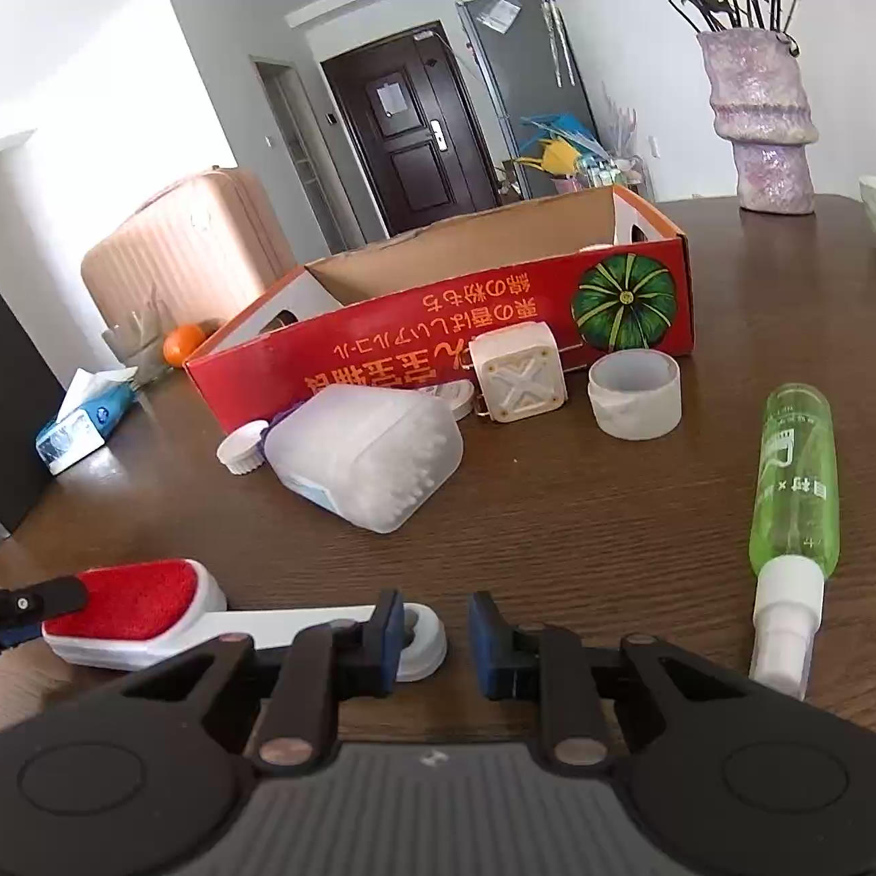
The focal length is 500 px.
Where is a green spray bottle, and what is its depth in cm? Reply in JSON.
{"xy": [792, 492], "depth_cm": 13.0}
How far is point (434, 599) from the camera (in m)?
0.188
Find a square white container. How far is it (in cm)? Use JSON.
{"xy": [519, 381], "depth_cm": 24.7}
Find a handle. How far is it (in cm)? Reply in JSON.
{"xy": [422, 641], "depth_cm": 15.3}
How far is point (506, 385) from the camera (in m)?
0.248
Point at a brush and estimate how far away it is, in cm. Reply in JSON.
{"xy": [132, 600], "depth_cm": 19.6}
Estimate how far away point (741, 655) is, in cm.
12.8
